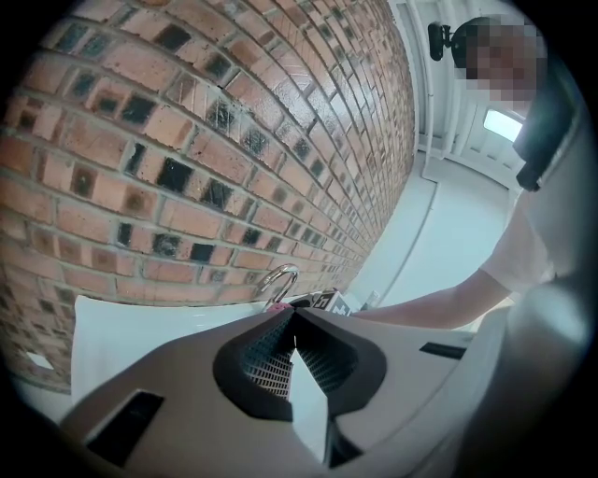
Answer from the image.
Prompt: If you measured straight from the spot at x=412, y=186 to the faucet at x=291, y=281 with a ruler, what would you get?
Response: Straight line: 72.8 in.

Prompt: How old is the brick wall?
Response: I can't tell the wall's age from a photo.

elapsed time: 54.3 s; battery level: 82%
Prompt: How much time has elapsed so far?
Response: The elapsed time is 54.3 s.

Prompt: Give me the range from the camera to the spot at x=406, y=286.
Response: Around 47.6 in.

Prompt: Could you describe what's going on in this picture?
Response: A fisheye view looks past a pale gripper with dark parts towards a brick wall, with a curved metal faucet and a white surface near its base. On the right, a person with a blurred face and a dark device on their head stretches out an arm. Above them is a white ceiling with a bright light.

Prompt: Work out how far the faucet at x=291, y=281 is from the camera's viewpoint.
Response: 16.0 in.

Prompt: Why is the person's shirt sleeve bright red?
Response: It isn't red; it's a pale, whitish colour.

